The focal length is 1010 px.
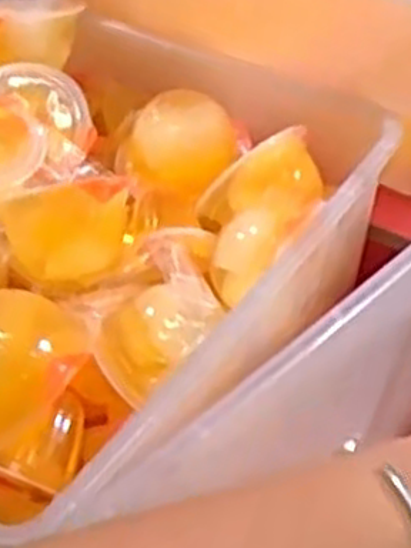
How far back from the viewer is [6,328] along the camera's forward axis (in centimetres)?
40.2

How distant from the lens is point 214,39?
1.837 ft

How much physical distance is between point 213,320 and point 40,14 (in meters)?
0.240

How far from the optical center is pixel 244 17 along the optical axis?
530 mm

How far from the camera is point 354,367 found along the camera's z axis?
431 millimetres

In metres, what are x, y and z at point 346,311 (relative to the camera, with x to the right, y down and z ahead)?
(0.056, 0.015, 0.400)

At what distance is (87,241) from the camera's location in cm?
46.7

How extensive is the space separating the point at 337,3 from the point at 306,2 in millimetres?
23

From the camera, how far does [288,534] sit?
0.835 feet

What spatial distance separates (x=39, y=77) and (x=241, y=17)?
4.37 inches

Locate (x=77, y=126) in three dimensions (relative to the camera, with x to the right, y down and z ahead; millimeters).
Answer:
(-66, -77, 525)

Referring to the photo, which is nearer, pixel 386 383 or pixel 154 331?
pixel 154 331

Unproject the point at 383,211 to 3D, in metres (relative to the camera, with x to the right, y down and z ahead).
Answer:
(0.092, -0.032, 0.524)

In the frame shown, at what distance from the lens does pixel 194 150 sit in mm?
511

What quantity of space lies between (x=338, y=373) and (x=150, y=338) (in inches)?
3.13

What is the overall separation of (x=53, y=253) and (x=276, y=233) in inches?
4.12

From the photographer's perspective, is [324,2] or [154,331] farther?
[324,2]

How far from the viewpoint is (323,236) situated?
1.466 feet

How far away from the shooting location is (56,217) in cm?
45.9

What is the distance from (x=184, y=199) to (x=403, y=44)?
0.422 ft
